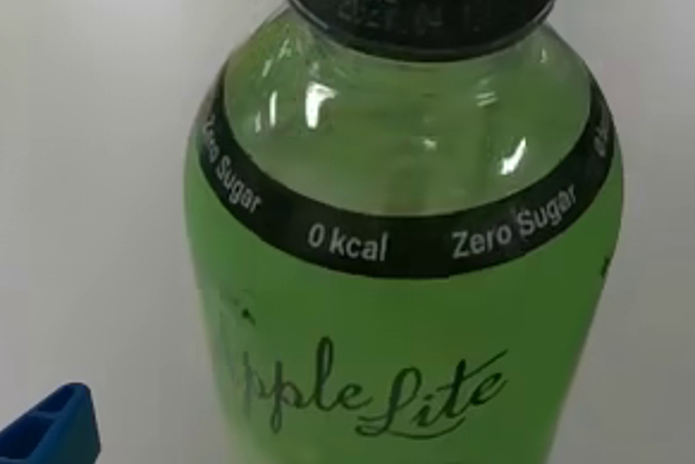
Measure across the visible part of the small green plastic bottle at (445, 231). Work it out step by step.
Real size ≈ 5.9 cm
Opposite edges: (190, 154), (602, 279)
Size in the image = √((602 - 190)² + (279 - 154)²) = 431 px
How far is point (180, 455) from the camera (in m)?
0.27
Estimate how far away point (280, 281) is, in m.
0.12
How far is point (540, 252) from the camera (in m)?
0.12
